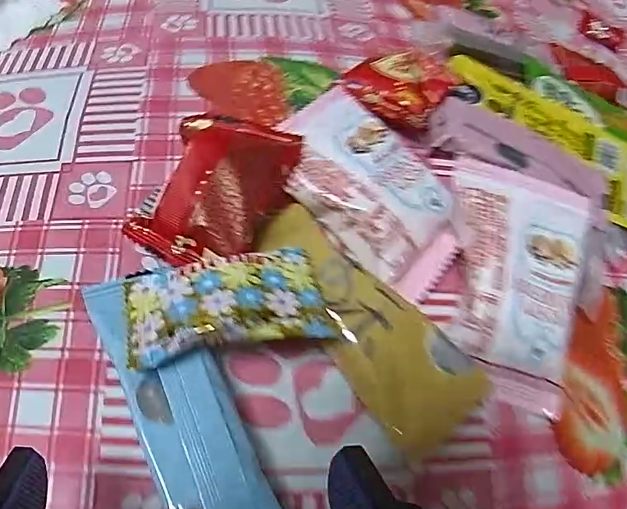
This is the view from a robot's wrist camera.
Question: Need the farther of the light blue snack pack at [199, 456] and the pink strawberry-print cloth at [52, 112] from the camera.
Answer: The pink strawberry-print cloth.

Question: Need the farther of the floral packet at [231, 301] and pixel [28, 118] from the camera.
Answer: Pixel [28, 118].

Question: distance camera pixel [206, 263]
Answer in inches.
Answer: 5.9 in.

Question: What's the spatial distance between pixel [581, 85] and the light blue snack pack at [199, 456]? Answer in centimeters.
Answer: 30.8 cm.

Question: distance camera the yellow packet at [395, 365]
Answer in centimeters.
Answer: 15.0 cm.

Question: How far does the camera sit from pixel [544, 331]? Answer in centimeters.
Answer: 16.0 cm.

